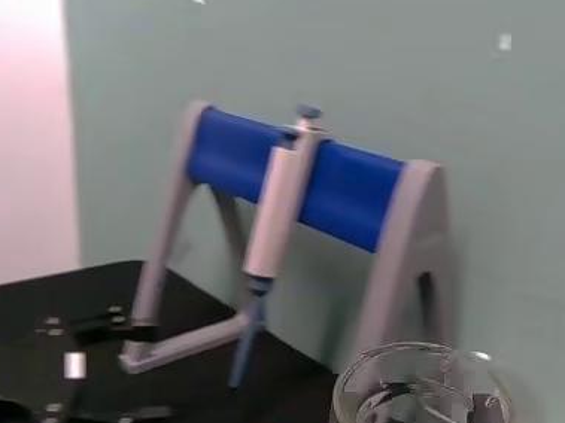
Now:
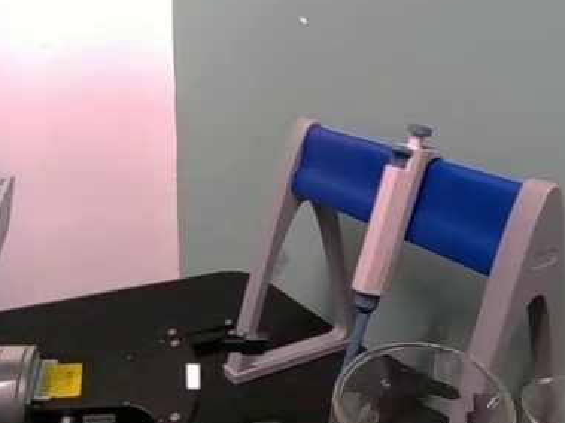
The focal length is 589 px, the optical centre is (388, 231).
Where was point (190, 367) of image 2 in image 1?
[70, 356]
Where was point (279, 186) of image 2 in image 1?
[173, 170]
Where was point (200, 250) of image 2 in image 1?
[100, 240]
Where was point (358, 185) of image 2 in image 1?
[251, 167]
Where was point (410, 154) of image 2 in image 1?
[299, 135]
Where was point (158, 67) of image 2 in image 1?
[48, 47]
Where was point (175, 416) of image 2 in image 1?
[54, 407]
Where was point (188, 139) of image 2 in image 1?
[83, 123]
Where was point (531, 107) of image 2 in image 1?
[420, 91]
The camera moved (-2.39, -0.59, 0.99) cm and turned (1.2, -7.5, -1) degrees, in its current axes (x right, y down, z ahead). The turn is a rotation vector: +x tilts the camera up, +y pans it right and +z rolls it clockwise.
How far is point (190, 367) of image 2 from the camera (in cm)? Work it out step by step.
In image 1: (70, 356)
Lens distortion: small
With the camera's turn undone = (70, 356) rotated by (-1.2, 7.5, 1) degrees = (160, 357)
Parallax in x = 160 − 190 = -30 px
Pixels from centre = 160 − 388 = -228 px
Depth = (focal length × move right − pixels from centre × move ahead) ÷ parallax = (589 × (-2.39) − (-228) × 0.99) ÷ (-30) = (-1407.71 − (-225.72)) ÷ (-30) = -1181.99 ÷ (-30) = 39.4 cm
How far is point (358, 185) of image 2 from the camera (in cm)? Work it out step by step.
In image 1: (251, 167)
Lens distortion: small
With the camera's turn undone = (251, 167) rotated by (-1.2, 7.5, 1) degrees = (332, 179)
Parallax in x = 332 − 358 = -26 px
Pixels from centre = 332 − 388 = -56 px
Depth = (focal length × move right − pixels from centre × move ahead) ÷ parallax = (589 × (-2.39) − (-56) × 0.99) ÷ (-26) = (-1407.71 − (-55.44)) ÷ (-26) = -1352.27 ÷ (-26) = 52.0 cm
